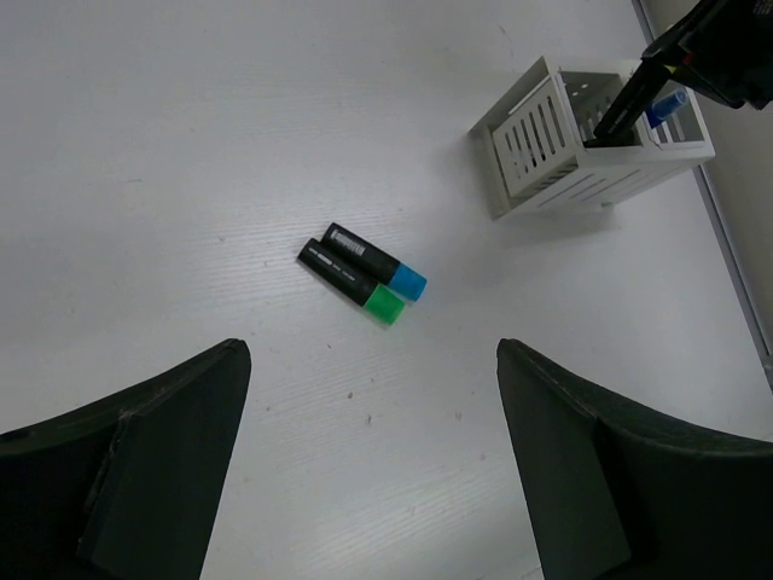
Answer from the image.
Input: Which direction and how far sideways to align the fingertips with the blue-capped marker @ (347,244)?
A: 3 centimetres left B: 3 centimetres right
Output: A
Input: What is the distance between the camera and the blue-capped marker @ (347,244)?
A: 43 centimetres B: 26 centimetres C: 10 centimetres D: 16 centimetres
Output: A
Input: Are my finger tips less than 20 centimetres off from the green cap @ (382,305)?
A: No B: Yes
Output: A
